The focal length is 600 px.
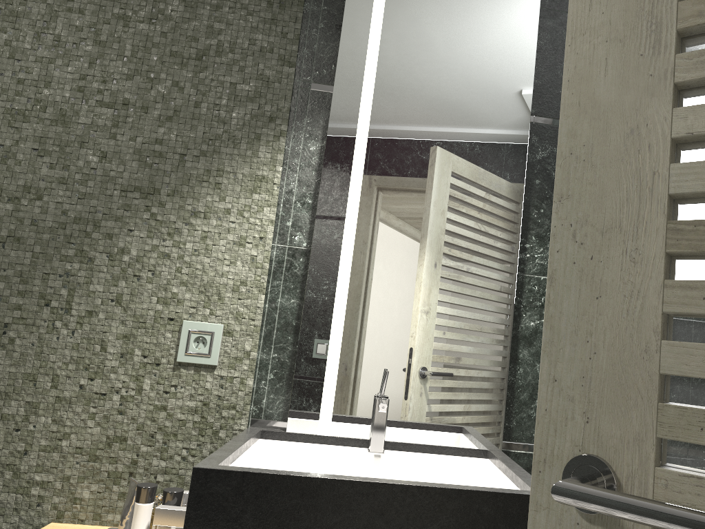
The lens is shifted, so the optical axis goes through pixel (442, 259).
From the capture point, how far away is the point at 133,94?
1.97m

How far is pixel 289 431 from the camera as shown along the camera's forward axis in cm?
185

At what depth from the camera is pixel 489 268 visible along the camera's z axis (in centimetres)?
199

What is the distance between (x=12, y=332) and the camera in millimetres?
1831

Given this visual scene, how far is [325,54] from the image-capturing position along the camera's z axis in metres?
2.07

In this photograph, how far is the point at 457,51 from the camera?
6.83 ft

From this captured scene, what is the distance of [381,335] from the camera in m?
1.92

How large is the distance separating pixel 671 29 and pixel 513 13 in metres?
1.55

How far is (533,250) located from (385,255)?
510 millimetres

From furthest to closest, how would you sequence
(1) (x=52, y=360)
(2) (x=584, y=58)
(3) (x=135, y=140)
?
(3) (x=135, y=140)
(1) (x=52, y=360)
(2) (x=584, y=58)

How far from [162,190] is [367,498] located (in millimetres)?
1224

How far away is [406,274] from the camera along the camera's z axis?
1.95 metres

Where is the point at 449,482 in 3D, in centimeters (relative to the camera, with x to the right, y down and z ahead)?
(2, 65, 176)

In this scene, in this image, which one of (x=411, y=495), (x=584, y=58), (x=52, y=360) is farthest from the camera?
(x=52, y=360)

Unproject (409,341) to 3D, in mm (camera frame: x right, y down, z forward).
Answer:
(-105, 263, 1927)

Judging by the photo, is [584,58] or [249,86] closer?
[584,58]

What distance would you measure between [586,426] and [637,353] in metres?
0.10

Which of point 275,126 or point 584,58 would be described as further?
point 275,126

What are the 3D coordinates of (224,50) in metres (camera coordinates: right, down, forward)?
(-0.73, -0.71, 2.03)

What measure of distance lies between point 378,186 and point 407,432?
798 millimetres

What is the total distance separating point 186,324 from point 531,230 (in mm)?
1168

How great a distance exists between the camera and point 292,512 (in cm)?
128

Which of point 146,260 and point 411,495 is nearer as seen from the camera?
point 411,495
